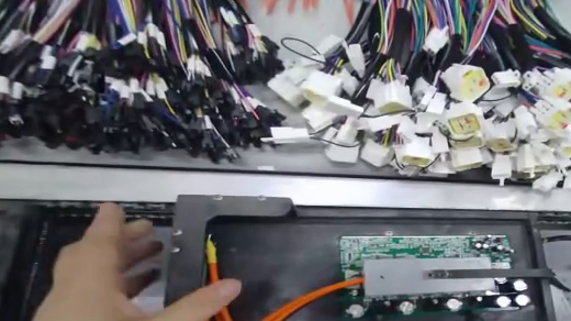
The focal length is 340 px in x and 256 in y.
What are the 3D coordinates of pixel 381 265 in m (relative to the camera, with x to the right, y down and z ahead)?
(0.066, 0.103, 0.251)

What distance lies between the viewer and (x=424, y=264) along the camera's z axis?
246 millimetres

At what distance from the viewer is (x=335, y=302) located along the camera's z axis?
0.875 ft

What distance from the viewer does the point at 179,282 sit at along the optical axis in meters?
0.25

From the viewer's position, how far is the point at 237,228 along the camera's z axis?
31.3 cm

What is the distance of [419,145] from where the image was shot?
0.982 ft

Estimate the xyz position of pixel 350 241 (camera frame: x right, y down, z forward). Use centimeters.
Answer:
(5.0, 8.9, 29.7)

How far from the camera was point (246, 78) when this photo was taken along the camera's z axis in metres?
0.40

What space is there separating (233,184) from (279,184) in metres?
0.04

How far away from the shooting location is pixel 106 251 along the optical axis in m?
0.24

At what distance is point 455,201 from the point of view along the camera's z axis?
30.8 centimetres

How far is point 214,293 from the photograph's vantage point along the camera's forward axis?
0.713ft

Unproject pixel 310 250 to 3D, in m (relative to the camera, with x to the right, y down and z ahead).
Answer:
(0.015, 0.098, 0.299)

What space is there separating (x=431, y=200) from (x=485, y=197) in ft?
0.20
